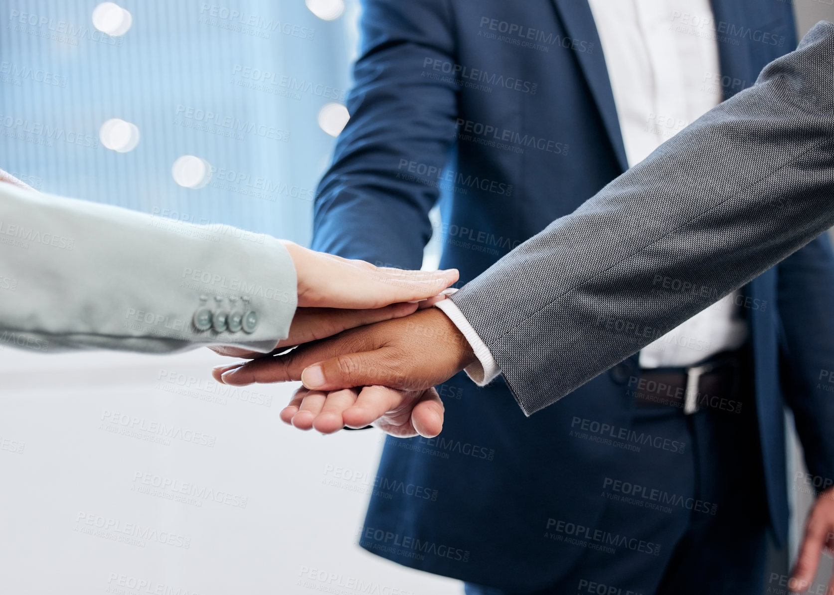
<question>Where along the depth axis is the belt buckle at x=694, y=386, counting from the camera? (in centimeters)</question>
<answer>Somewhere near 69.9cm.</answer>
